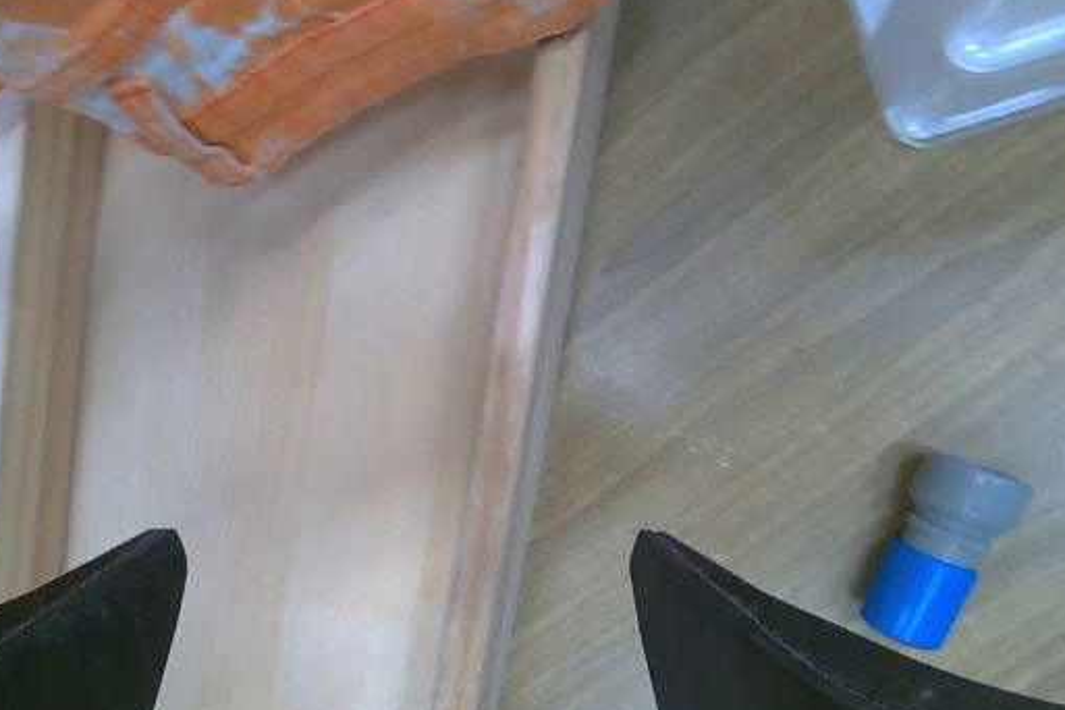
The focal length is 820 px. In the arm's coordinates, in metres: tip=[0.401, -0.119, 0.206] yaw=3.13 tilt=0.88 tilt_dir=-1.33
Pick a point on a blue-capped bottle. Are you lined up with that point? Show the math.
Blue-capped bottle: at (945, 549)
Going straight down, the gripper lands at: (562, 479)
Offset right in the image ≈ 0.130 m
Offset up in the image ≈ -0.019 m
Image right, in the arm's axes = (cos(yaw), sin(yaw)) = (cos(3.13), sin(3.13)) = (-1.000, 0.012)
Image up, in the arm's axes = (-sin(yaw), cos(yaw)) = (-0.012, -1.000)
Move = offset right * image right + offset up * image up = 0.130 * (-1.000, 0.012) + (-0.019) * (-0.012, -1.000) = (-0.130, 0.021) m
Target = tip + move = (0.401, -0.119) + (-0.130, 0.021) = (0.271, -0.098) m
Length of the move = sqrt((-0.130)^2 + 0.021^2) = 0.132 m
Lined up (within 0.02 m)? 0.132 >= 0.02, so no
